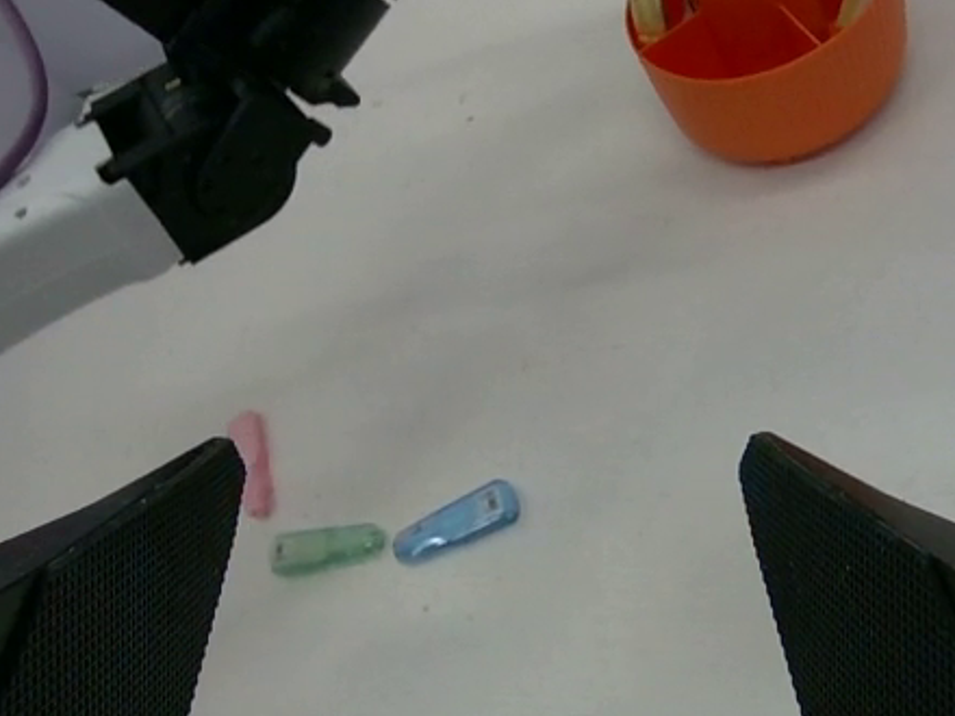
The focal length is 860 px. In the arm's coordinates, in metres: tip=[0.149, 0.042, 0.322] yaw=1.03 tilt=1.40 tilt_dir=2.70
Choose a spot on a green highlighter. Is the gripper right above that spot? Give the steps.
Green highlighter: pixel (315, 550)
Where the gripper would land: (829, 662)
Gap right in the image ≈ -0.303 m
Gap up in the image ≈ 0.086 m
Image right, in the arm's axes = (cos(yaw), sin(yaw)) = (cos(1.03), sin(1.03)) = (0.515, 0.857)
Image up, in the arm's axes = (-sin(yaw), cos(yaw)) = (-0.857, 0.515)
Move = gap right × image right + gap up × image up = -0.303 × (0.515, 0.857) + 0.086 × (-0.857, 0.515) = (-0.230, -0.215) m
Goal = tip + move = (0.149, 0.042) + (-0.230, -0.215) = (-0.081, -0.173) m
Distance to move = √((-0.230)² + (-0.215)²) = 0.315 m
Lined up (within 0.02 m)? 0.315 ≥ 0.02, so no
